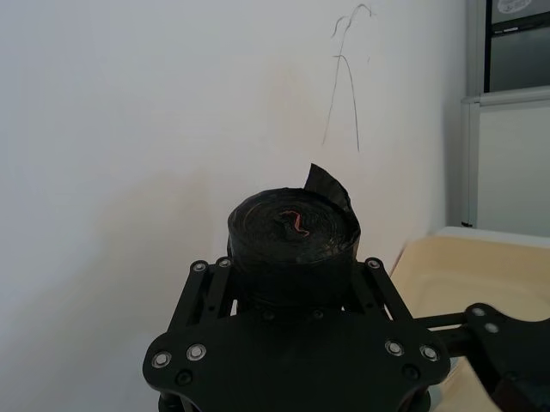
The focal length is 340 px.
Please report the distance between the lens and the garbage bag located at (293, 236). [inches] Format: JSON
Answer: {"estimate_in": 5.5}
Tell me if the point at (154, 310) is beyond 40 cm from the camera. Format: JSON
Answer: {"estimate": false}
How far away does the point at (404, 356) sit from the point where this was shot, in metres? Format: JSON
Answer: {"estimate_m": 0.104}
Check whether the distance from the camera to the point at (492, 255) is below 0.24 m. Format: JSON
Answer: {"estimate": false}
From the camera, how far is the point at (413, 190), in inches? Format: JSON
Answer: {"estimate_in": 23.4}
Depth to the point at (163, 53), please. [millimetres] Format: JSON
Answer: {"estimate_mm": 192}
